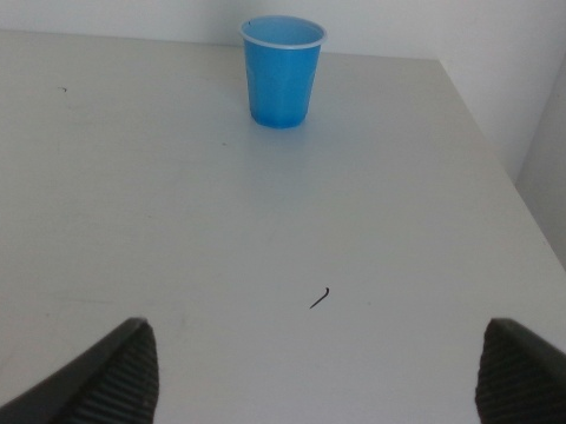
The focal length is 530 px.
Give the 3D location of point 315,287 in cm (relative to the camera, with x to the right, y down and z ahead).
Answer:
(1.9, 4.6, 31.9)

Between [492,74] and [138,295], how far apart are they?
522mm

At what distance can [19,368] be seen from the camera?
26.2 cm

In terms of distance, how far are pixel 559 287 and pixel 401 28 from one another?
377 mm

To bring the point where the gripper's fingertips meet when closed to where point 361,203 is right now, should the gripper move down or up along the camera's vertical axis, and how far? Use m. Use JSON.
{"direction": "up", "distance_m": 0.038}

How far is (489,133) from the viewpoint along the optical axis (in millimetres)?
693

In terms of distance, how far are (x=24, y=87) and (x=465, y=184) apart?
15.39 inches

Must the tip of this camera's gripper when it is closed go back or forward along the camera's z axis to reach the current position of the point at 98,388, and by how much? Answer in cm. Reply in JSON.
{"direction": "back", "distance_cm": 3.1}

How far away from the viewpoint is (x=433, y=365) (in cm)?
28.1

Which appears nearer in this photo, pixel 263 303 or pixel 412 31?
pixel 263 303

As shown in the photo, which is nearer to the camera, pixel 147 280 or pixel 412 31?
pixel 147 280

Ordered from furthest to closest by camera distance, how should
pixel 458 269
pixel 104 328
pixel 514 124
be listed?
pixel 514 124 → pixel 458 269 → pixel 104 328

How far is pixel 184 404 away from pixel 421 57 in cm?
50.9

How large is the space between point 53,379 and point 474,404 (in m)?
0.229

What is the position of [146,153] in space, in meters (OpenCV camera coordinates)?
(-0.106, -0.046, 0.419)

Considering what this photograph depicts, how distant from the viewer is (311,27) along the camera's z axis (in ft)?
1.510

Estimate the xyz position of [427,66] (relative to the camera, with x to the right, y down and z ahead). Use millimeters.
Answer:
(167, -168, 615)

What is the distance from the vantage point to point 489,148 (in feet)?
1.555

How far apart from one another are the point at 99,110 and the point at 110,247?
180 millimetres

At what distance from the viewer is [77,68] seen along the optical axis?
1.722 feet

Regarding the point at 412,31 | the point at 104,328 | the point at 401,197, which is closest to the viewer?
the point at 104,328

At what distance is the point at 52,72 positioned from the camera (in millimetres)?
512

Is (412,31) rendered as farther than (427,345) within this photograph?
Yes

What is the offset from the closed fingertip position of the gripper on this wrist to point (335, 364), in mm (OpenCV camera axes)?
(18, 48, 158)

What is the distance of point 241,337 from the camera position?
0.285 metres

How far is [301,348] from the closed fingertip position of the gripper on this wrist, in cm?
16.9

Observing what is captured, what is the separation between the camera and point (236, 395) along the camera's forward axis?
0.258m
